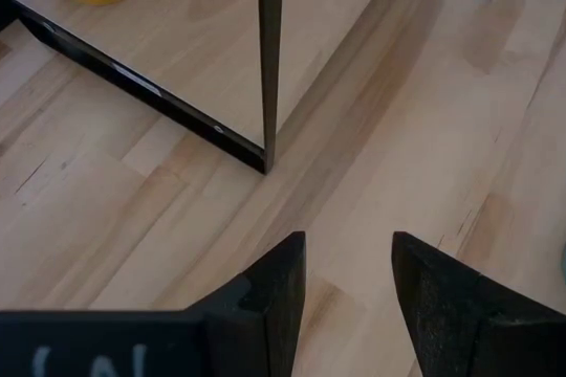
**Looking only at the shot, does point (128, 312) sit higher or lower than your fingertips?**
Lower.

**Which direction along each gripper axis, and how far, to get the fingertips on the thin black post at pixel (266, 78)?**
3.3 cm left, 5.2 cm up and 4.3 cm forward.

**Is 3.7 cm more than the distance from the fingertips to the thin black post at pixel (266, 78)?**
Nope.

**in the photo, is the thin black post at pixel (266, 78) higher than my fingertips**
Yep.

